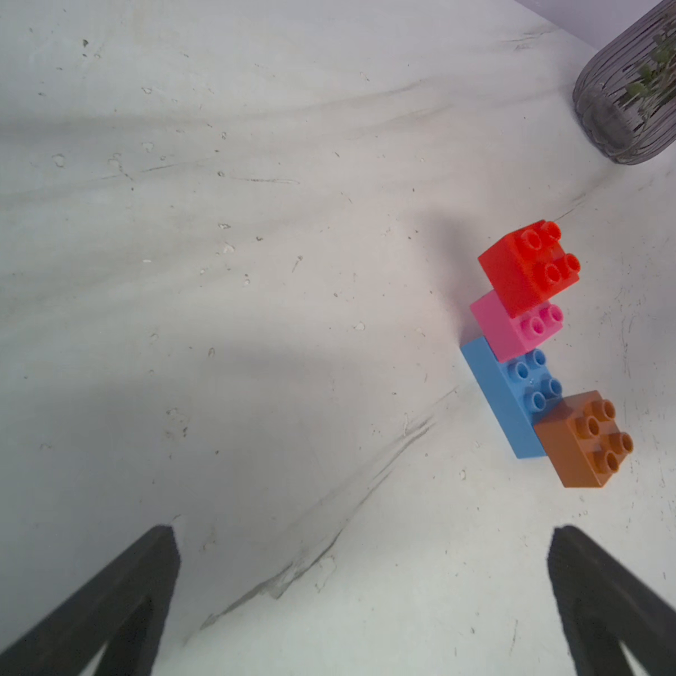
In the wrist view, the vertical jog that puts the tool tip in line with the pink brick located at <514, 336> is 0.7 cm up.
With respect to the gripper tips, the lateral displacement of the pink brick located at <514, 336> is 6.8 cm to the right.
Laterally, the blue brick located at <521, 390> lies away from the gripper tips by 7.8 cm to the right.
To grasp the square orange-brown brick located at <586, 444>, the jaws have to slide right.
